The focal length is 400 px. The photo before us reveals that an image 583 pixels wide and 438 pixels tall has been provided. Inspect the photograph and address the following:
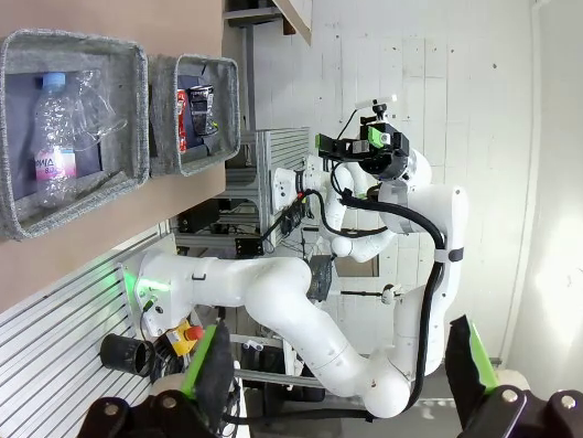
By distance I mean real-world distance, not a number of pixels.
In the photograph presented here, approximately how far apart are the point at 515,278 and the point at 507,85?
6.193 feet

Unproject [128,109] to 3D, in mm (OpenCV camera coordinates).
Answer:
(-258, -171, 579)

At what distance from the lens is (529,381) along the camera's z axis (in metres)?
2.965

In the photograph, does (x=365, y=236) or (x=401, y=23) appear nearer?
(x=365, y=236)

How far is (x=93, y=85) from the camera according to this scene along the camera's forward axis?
0.535 metres

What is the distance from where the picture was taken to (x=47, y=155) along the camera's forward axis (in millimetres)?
434

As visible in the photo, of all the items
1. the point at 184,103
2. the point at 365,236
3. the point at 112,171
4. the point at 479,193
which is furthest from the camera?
the point at 479,193

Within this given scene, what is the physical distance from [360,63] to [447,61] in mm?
781

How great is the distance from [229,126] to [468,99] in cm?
296.9

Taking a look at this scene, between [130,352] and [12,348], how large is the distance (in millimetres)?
277

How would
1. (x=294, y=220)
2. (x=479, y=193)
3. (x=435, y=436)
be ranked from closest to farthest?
(x=294, y=220) → (x=435, y=436) → (x=479, y=193)

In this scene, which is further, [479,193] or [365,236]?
[479,193]

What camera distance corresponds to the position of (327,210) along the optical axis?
192.8 cm

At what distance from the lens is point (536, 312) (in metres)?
3.041

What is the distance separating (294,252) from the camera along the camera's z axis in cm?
248.5

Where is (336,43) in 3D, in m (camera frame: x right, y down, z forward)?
(0.389, -1.580, 3.350)

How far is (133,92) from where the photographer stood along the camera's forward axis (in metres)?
0.568

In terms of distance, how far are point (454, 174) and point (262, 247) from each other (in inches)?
86.91

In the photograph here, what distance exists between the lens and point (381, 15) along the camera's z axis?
3175 millimetres

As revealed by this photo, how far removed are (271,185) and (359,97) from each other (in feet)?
6.136

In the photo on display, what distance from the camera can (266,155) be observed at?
192.2 cm

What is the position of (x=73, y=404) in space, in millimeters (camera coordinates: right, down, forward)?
(-450, 370, 667)
